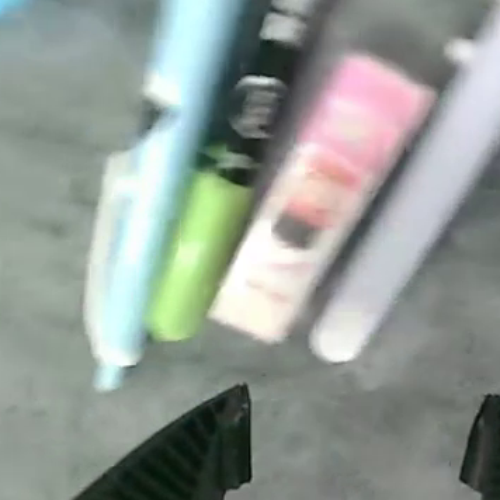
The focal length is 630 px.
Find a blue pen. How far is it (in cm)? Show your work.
Pixel: (145, 181)
Opposite edges: (111, 162), (187, 184)
Size in the image = √((187 - 111)² + (184 - 162)²) = 79 px
Real size ≈ 1.7 cm
Distance from the camera = focal length · real size / size in the image = 630 · 1.7 / 79 = 13.6 cm
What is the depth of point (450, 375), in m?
0.155
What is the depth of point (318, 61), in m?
0.125
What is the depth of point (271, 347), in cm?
15.4
